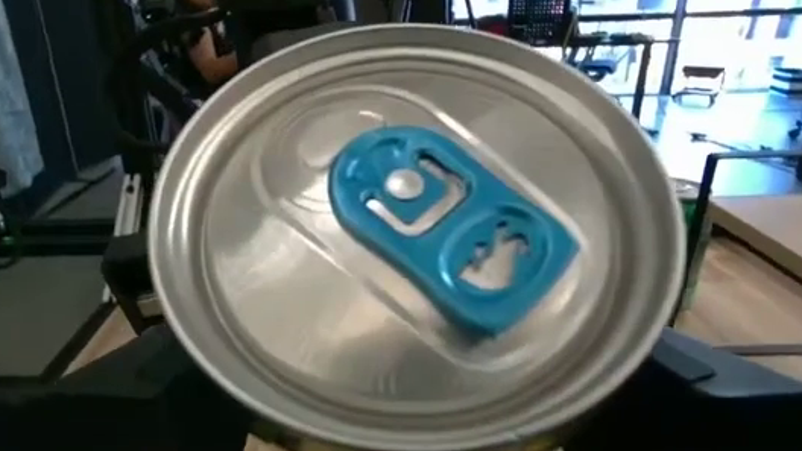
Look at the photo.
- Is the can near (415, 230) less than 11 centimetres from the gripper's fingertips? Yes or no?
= yes
